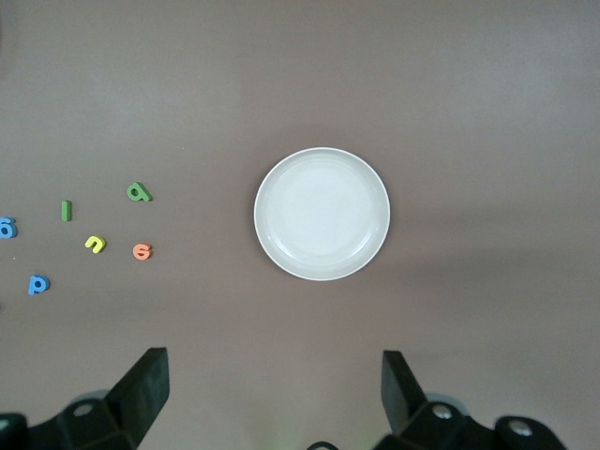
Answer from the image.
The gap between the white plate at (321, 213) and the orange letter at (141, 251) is 170 mm.
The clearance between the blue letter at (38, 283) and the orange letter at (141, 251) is 150 mm.
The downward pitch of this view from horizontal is 78 deg.
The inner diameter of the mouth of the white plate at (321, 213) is 187 mm.
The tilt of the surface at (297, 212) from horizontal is 2 deg.
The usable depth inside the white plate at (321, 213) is 19 mm.
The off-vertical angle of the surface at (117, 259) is 90 deg.
